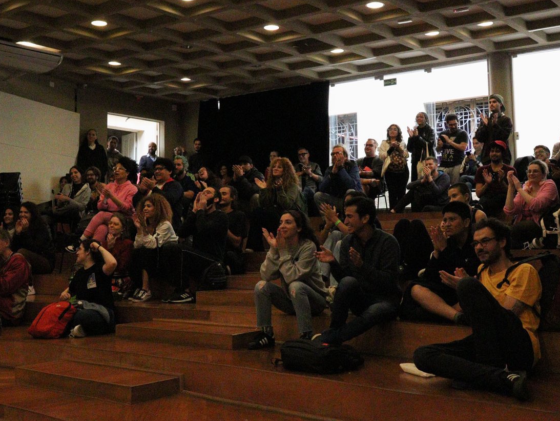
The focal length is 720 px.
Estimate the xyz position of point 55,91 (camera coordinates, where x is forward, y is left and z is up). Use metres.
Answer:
(11.96, 3.71, 1.97)

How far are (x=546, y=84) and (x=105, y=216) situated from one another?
6849 mm

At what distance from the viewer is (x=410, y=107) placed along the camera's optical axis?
11756 mm

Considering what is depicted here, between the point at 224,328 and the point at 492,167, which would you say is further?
the point at 492,167

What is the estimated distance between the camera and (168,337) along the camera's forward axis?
5400mm

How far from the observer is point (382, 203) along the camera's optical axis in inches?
480

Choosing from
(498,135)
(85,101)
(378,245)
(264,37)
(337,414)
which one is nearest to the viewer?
(337,414)

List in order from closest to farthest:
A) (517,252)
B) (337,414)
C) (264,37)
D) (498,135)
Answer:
(337,414) → (517,252) → (498,135) → (264,37)

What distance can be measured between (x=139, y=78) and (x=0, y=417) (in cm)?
870

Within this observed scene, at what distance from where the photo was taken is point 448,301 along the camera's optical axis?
4429mm

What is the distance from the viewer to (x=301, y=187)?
8484 mm

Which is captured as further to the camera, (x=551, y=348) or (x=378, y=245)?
(x=378, y=245)

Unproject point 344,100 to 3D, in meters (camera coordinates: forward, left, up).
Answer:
(12.48, -1.11, 1.92)

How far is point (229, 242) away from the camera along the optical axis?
23.4ft

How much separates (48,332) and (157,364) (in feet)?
4.96

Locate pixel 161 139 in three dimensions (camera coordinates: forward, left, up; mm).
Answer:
(14010, 2298, 1381)

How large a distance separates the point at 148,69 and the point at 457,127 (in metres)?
5.10

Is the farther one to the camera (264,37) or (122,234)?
(264,37)

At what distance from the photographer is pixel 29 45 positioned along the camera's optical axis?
403 inches

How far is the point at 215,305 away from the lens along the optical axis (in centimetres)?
623

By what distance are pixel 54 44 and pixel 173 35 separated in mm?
1782

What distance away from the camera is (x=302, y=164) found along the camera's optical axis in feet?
31.4

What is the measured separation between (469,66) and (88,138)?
246 inches
